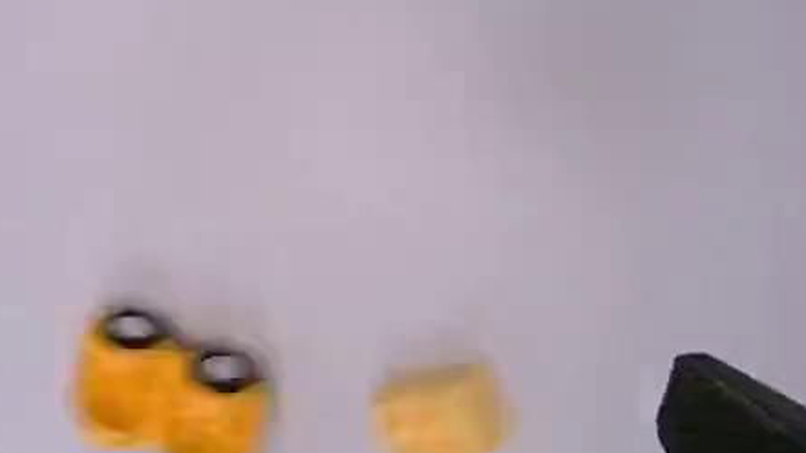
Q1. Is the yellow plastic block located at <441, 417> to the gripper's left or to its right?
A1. right

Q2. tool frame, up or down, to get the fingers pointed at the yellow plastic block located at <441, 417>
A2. down

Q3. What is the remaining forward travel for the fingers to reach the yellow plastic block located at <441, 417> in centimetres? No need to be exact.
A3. 14 cm

